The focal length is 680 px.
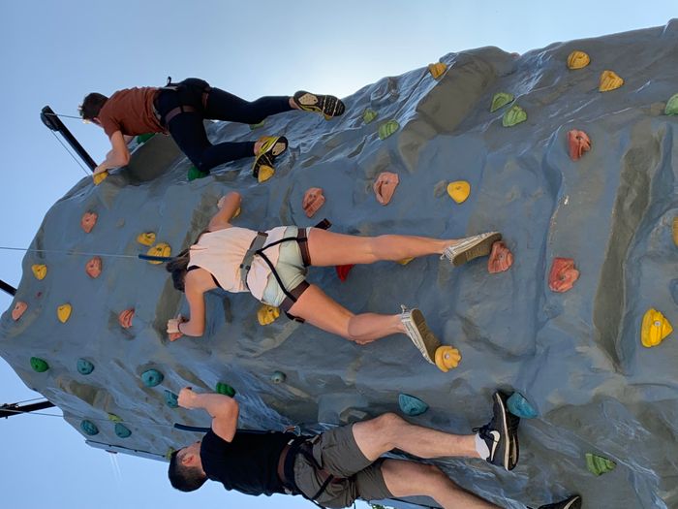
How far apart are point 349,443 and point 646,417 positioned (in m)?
1.32

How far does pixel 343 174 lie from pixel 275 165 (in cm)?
60

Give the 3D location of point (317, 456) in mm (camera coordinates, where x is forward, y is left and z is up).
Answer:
(3268, 105, -971)

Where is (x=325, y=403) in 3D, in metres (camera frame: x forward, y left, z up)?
(3.46, 0.07, -0.76)

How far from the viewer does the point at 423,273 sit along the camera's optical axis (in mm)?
3205

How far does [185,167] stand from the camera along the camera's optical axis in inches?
185

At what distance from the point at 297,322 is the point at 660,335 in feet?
5.79

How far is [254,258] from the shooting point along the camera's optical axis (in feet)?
10.5

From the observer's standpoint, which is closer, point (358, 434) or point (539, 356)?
point (539, 356)

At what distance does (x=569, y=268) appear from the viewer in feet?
8.75

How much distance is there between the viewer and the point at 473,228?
9.98 feet

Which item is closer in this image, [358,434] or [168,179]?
[358,434]

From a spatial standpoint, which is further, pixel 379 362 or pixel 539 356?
pixel 379 362

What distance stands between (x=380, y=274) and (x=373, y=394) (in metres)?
0.59

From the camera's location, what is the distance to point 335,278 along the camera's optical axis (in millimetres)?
3564

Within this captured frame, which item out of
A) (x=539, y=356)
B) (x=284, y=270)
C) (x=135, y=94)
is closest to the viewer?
(x=539, y=356)

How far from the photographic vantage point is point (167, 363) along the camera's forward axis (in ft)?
12.7

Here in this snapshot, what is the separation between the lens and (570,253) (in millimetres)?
2705

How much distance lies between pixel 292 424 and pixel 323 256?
4.07 feet

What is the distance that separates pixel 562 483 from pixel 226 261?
1835mm

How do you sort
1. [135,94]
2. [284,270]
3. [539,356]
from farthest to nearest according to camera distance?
[135,94]
[284,270]
[539,356]

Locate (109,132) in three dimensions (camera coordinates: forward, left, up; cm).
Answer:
(442, 149, 80)

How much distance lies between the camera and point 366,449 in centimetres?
315
